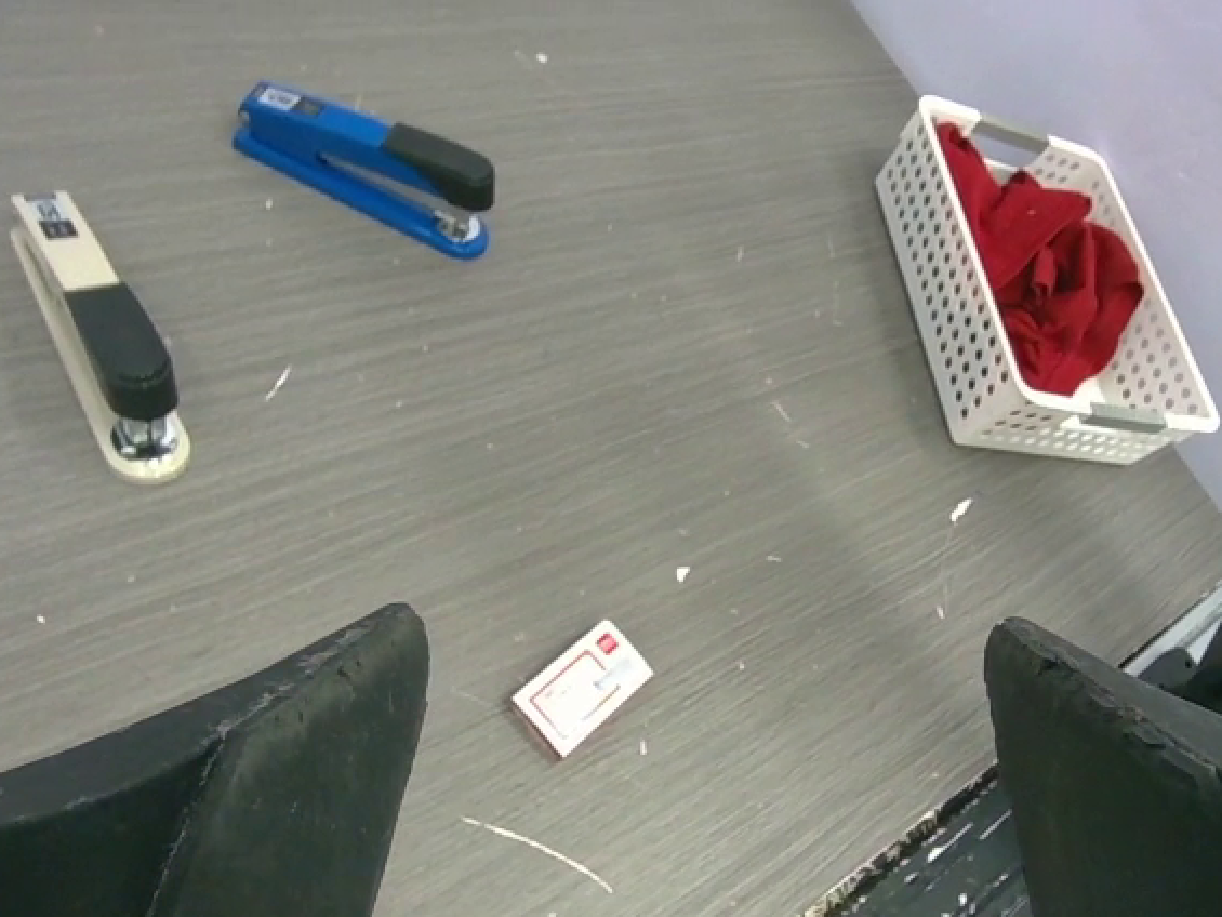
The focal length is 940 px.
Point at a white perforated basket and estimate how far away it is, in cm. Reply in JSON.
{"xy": [980, 383], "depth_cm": 66.3}
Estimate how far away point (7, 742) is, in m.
0.373
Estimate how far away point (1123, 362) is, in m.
0.787
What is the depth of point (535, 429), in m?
0.547
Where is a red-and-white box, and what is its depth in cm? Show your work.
Pixel: (578, 690)
Edges: (534, 729), (631, 646)
Size in pixels = √((631 − 534)² + (729 − 646)²) = 128 px
Actual size ≈ 6.7 cm
Depth = focal length × actual size ÷ size in pixels = 940 × 6.7 ÷ 128 = 49.2 cm
